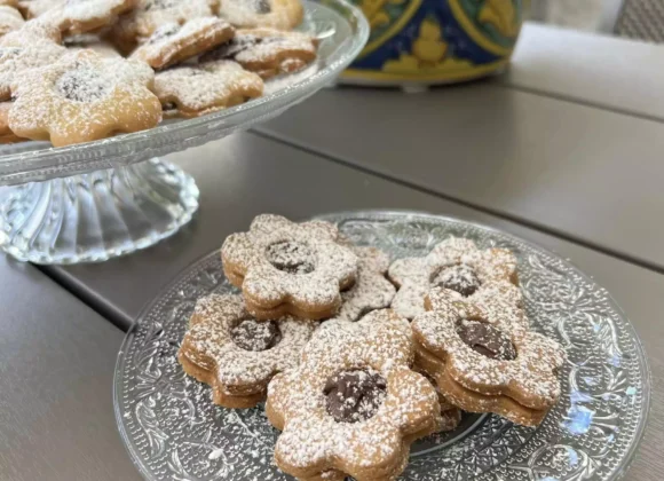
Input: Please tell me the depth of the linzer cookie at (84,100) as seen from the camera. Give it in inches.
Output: 15.2
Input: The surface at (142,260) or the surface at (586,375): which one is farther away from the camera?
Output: surface at (142,260)
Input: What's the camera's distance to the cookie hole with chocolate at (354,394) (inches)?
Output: 12.5
